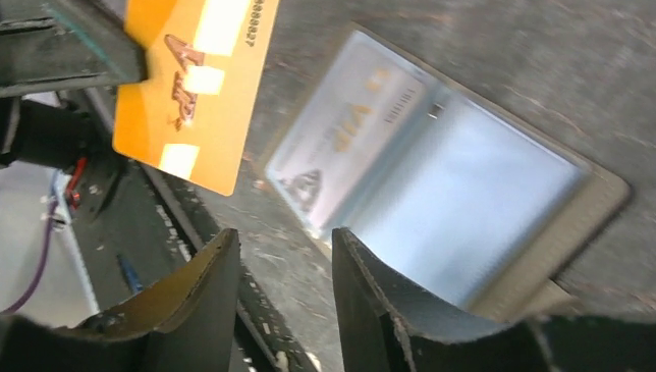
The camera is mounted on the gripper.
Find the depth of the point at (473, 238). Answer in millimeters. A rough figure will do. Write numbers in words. One hundred seventy-six millimetres
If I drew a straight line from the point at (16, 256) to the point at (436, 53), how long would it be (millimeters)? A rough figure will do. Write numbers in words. Five hundred sixty-eight millimetres
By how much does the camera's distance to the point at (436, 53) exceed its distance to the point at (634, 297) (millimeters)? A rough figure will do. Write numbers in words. Sixty-two millimetres
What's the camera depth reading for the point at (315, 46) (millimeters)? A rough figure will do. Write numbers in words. Two hundred sixty-four millimetres
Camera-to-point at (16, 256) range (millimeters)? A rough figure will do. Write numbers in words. Five hundred twenty-six millimetres
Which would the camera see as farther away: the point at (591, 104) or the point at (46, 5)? The point at (591, 104)
